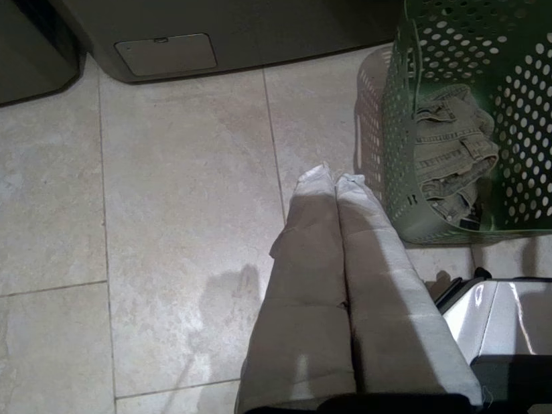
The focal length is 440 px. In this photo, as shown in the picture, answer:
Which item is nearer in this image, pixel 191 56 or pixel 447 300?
pixel 447 300

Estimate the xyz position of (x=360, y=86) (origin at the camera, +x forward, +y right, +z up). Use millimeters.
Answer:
(902, 174, 252)

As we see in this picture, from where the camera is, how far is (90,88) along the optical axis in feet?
3.02

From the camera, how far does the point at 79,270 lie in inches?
32.80

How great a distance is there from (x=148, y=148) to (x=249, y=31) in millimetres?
306

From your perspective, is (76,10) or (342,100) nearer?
(76,10)

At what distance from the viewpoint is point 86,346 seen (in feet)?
2.63

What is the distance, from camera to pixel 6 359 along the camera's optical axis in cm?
80.2

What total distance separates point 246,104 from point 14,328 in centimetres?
61.0

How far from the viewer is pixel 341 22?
80.7 centimetres

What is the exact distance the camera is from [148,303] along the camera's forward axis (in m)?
0.81

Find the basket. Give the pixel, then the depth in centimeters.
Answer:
(547,127), 68.2 centimeters

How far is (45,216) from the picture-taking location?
2.824ft

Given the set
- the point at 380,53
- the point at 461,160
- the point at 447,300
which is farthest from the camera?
the point at 380,53

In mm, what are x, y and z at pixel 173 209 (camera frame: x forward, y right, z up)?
(853, -199, -4)

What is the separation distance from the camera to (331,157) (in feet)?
2.85

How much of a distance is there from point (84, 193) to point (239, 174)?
30.7 cm

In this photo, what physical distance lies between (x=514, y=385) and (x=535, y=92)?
47.6 centimetres
